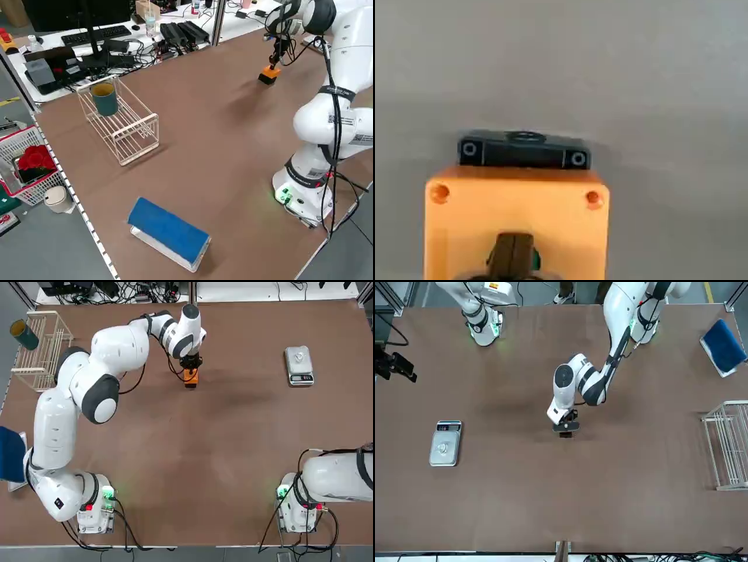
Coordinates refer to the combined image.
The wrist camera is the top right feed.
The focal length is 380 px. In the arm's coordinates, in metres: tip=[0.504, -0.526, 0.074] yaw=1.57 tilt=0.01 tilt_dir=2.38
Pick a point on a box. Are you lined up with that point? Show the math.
Box: pixel (515, 204)
Spot straight below the gripper: (524, 200)
Gap right in the picture: about 0.000 m
Gap up in the picture: about 0.019 m
Picture right, in the arm's axes = (cos(yaw), sin(yaw)) = (cos(1.57), sin(1.57)) = (0.001, 1.000)
Picture up, in the arm's axes = (-sin(yaw), cos(yaw)) = (-1.000, 0.001)
Move = gap right * picture right + gap up * picture up = 0.000 * (0.001, 1.000) + 0.019 * (-1.000, 0.001) = (-0.019, 0.000) m
Goal = tip + move = (0.504, -0.526) + (-0.019, 0.000) = (0.485, -0.526) m
Length of the move = sqrt((-0.019)^2 + 0.000^2) = 0.019 m
Lined up (within 0.02 m)? 0.019 < 0.02, so yes
